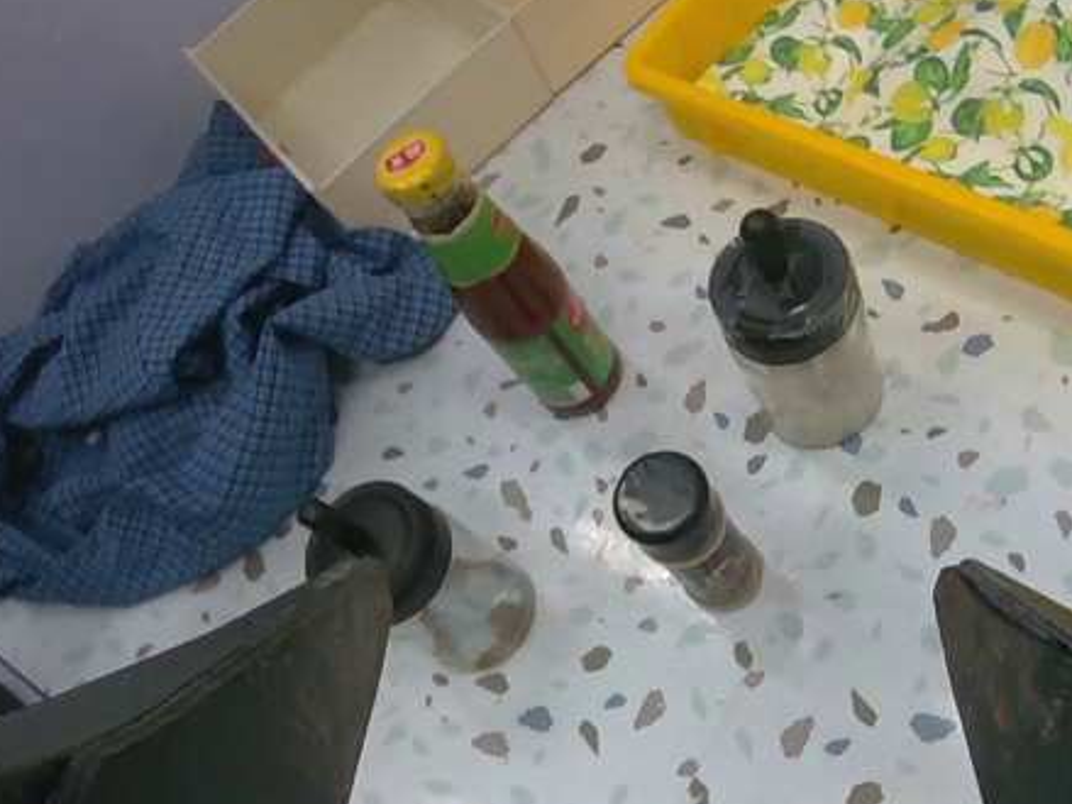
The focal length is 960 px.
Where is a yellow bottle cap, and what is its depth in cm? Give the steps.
Location: (416, 172)
Opposite edges: (379, 187), (449, 152)
Size in pixels = √((449 - 379)² + (187 - 152)²) = 78 px
True size ≈ 3.2 cm
Depth = focal length × true size / size in pixels = 960 × 3.2 / 78 = 39.4 cm
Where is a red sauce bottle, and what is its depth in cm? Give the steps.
Location: (509, 282)
Opposite edges: (461, 307), (531, 242)
Size in pixels = √((531 - 461)² + (307 - 242)²) = 96 px
True size ≈ 4.4 cm
Depth = focal length × true size / size in pixels = 960 × 4.4 / 96 = 44.0 cm
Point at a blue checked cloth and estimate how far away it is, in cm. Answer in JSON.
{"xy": [140, 433], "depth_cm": 58.1}
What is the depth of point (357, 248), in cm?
62.5
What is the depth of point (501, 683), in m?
0.493
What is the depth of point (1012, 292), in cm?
49.4
